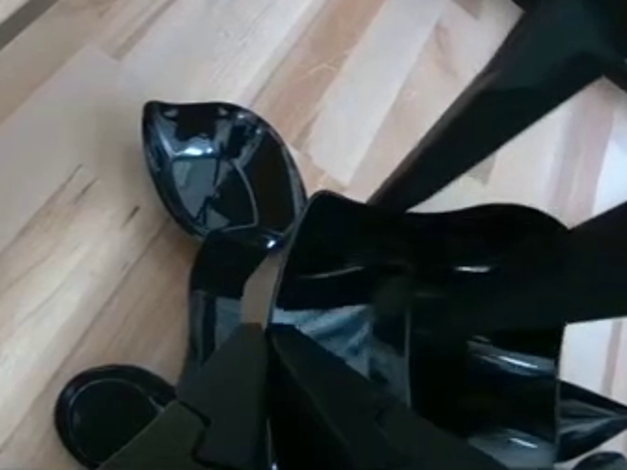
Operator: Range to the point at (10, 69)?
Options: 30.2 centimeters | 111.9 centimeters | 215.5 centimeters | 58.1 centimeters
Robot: 30.2 centimeters
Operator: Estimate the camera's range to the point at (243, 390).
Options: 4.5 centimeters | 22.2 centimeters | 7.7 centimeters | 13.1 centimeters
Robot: 7.7 centimeters
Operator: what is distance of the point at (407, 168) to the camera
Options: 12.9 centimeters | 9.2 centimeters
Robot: 12.9 centimeters
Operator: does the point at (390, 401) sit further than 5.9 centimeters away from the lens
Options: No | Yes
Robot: Yes
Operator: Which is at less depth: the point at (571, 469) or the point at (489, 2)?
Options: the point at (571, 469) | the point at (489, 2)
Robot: the point at (571, 469)
